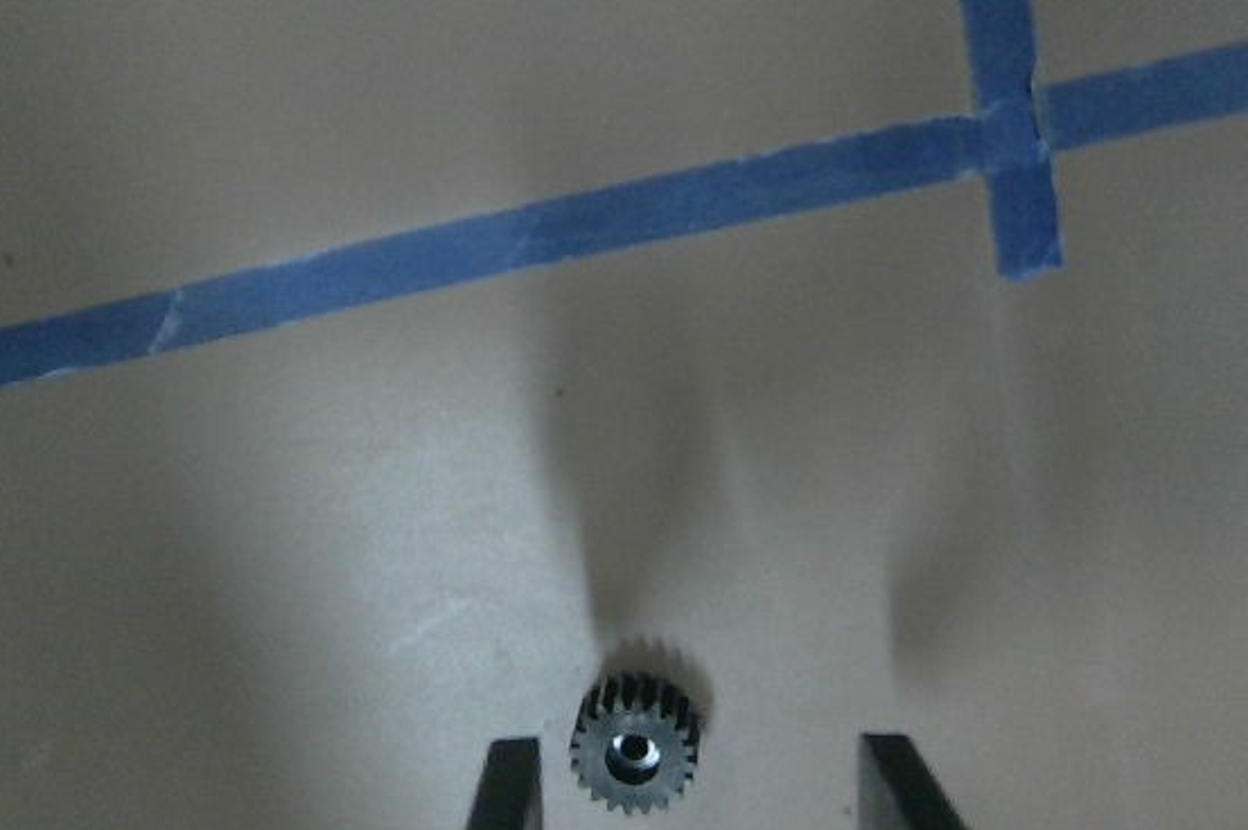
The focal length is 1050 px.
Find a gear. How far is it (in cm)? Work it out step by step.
Location: (639, 731)
Edge pixels: (635, 673), (635, 808)
Size in the image = 808 - 673 = 135 px
True size: about 2.3 cm
Distance from the camera = focal length * true size / size in the image = 1050 * 2.3 / 135 = 17.9 cm
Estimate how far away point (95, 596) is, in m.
0.190
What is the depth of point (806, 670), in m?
0.181
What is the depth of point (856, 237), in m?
0.164
